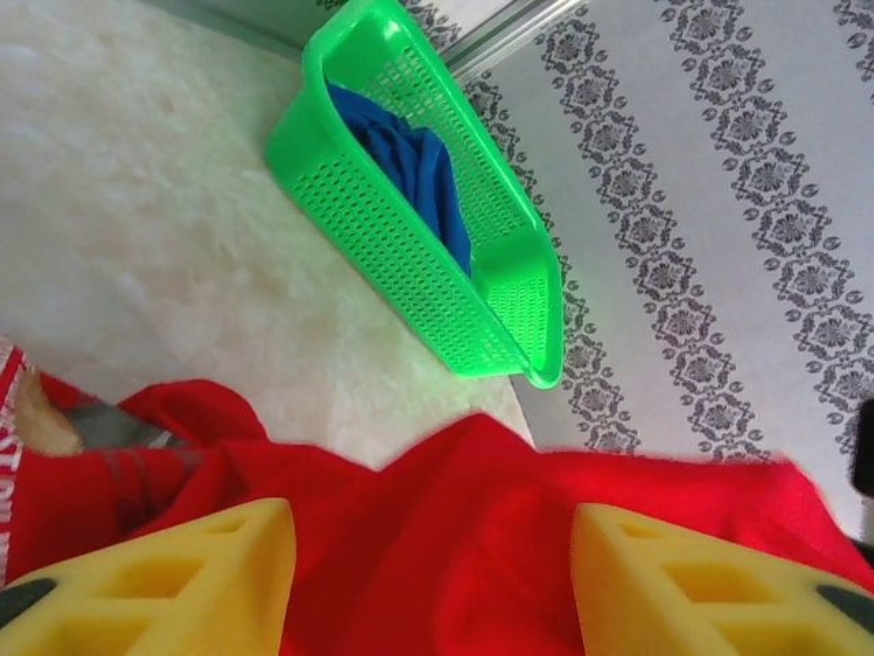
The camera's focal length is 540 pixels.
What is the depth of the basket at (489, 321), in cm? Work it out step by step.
Real span ≈ 33.3 cm
Edge pixels: (308, 44), (536, 386)
Apparent span = sqrt((536 - 308)^2 + (386 - 44)^2) = 411 px
Distance = focal length * real span / apparent span = 540 * 33.3 / 411 = 43.8 cm
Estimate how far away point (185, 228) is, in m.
0.348
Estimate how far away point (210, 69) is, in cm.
41.7
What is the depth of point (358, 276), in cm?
48.5
